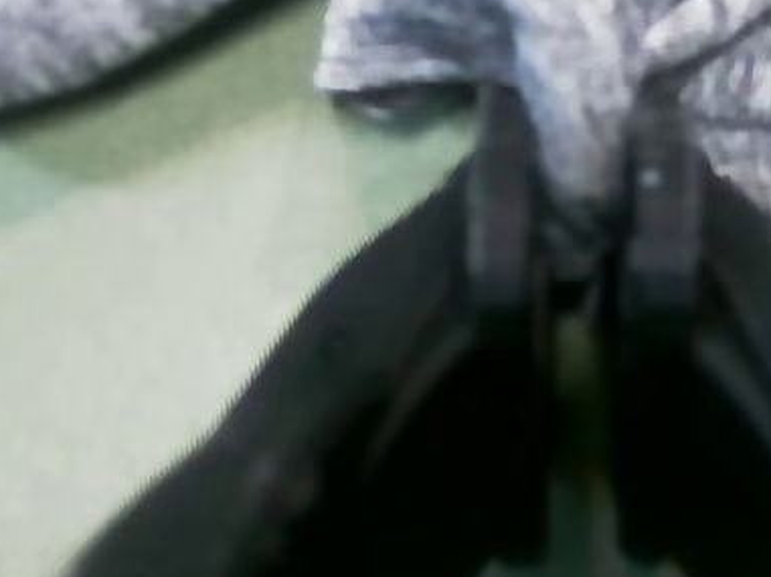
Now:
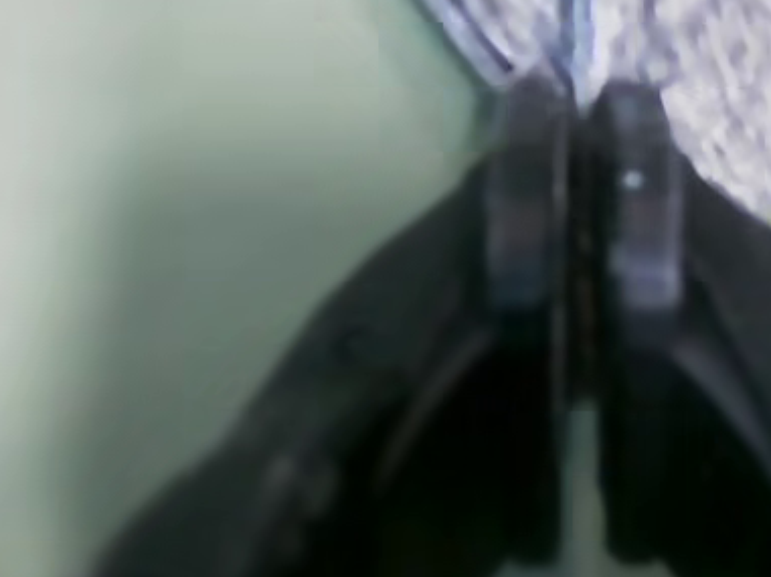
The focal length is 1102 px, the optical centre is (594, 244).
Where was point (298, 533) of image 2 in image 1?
on the gripper
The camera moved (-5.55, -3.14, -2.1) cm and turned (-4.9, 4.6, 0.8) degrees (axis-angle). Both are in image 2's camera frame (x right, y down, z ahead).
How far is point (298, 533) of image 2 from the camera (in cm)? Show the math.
Match in image 1: it moves with the camera, so can't triangulate
Depth by eye ≈ 6.8 cm
